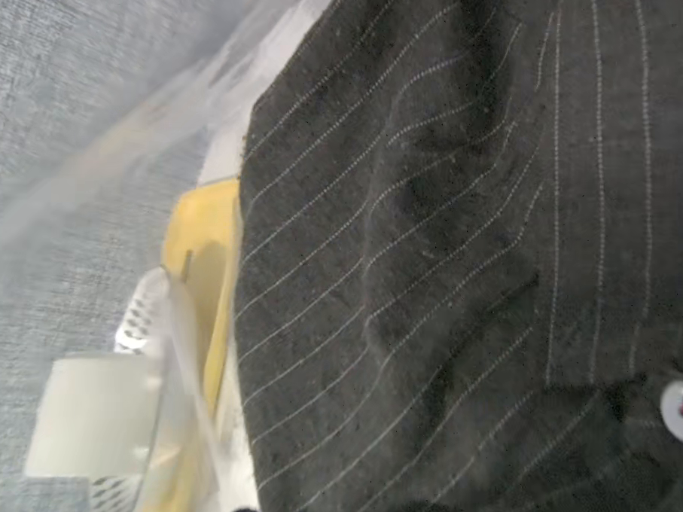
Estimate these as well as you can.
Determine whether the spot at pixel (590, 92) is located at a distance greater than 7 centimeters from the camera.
Yes
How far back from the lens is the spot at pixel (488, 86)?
13.6 centimeters
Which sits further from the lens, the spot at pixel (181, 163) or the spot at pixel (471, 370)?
The spot at pixel (181, 163)
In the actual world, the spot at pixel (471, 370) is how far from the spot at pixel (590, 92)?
6.8 centimeters
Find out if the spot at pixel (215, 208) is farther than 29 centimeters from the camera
Yes
